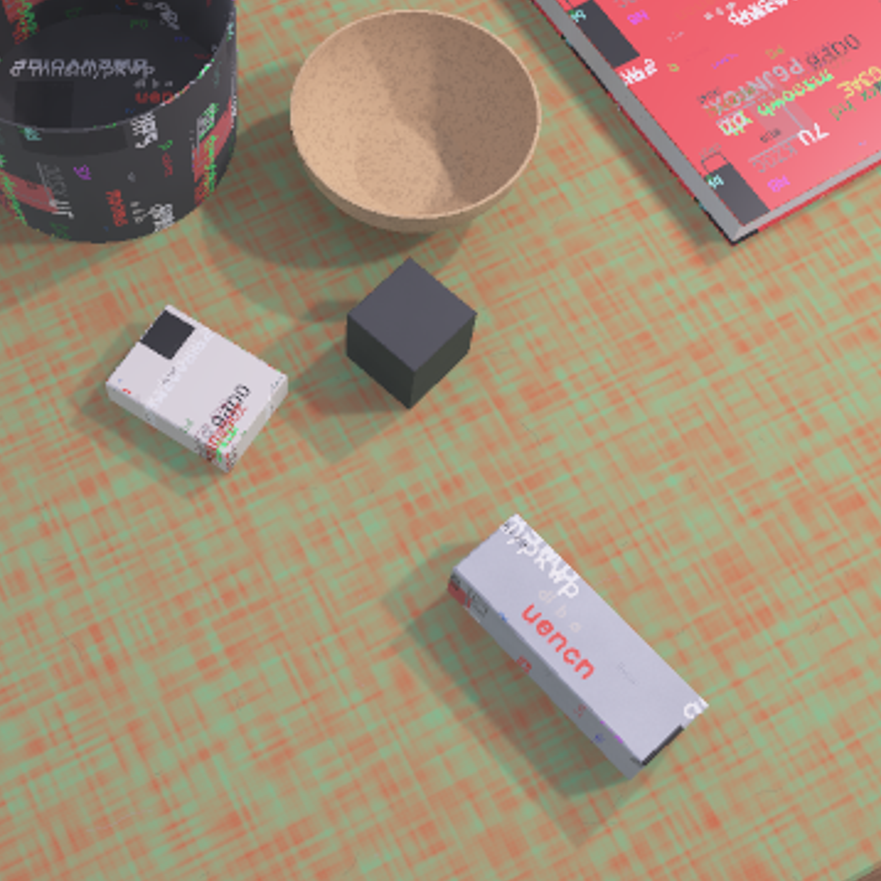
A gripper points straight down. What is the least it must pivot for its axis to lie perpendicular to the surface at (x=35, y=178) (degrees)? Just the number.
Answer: 87
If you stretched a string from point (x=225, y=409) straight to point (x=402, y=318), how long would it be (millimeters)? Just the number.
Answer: 77
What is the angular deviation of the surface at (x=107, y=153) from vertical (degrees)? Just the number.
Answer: 2
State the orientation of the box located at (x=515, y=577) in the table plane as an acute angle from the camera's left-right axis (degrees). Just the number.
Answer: 47
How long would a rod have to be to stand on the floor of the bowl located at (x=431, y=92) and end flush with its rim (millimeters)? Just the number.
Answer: 39
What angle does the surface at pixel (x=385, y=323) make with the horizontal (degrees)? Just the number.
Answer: 1
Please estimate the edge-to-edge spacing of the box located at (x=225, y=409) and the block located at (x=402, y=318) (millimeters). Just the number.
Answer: 29
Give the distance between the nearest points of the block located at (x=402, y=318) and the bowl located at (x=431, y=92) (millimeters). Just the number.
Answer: 14
